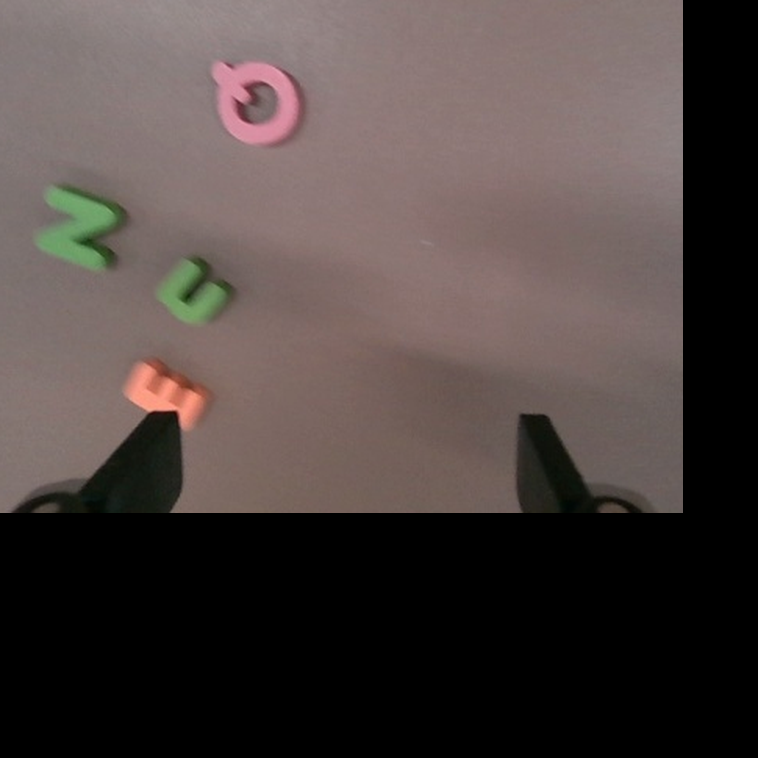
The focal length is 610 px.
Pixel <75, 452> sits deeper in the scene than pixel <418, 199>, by 5 cm.
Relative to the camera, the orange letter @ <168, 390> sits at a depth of 28 cm.
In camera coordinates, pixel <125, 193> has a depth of 27 cm.
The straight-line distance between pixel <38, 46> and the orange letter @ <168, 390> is 16 cm.
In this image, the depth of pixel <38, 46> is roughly 26 cm.
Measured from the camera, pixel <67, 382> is 30 cm away.
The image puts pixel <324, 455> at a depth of 28 cm.
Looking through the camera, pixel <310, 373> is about 28 cm away.
